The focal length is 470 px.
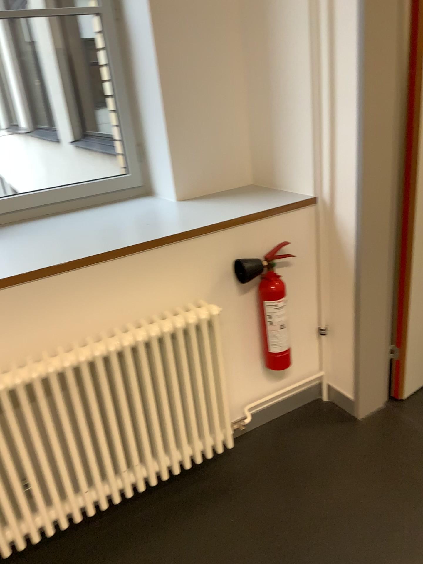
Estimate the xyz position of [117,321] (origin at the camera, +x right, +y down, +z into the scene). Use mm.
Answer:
(-324, 159, 1618)

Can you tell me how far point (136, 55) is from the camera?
2.08 metres

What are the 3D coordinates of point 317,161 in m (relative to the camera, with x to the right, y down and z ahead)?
(0.42, -0.45, 1.85)

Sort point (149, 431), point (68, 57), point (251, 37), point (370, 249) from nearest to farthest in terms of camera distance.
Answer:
point (149, 431)
point (370, 249)
point (251, 37)
point (68, 57)

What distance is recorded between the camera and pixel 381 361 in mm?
2008

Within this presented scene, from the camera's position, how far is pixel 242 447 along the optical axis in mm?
1957

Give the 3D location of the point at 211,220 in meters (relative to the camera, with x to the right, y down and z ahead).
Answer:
(0.00, -0.20, 1.71)

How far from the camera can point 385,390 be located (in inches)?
82.2

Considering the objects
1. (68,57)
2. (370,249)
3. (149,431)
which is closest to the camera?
(149,431)

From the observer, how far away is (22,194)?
6.77 feet

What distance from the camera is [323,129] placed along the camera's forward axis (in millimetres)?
1777

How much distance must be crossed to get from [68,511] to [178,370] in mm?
594

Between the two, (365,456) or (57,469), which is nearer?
(57,469)

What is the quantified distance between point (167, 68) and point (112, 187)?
0.61 metres

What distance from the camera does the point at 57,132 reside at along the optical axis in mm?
4719

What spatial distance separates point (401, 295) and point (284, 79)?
1.00 meters

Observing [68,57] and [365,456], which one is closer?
[365,456]

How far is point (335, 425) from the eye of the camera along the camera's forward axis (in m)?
2.03

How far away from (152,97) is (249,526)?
1762 millimetres

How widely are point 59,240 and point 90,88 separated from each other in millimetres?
3198

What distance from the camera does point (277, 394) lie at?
2096 millimetres

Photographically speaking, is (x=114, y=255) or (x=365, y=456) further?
(x=365, y=456)

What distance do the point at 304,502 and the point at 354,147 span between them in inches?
50.5
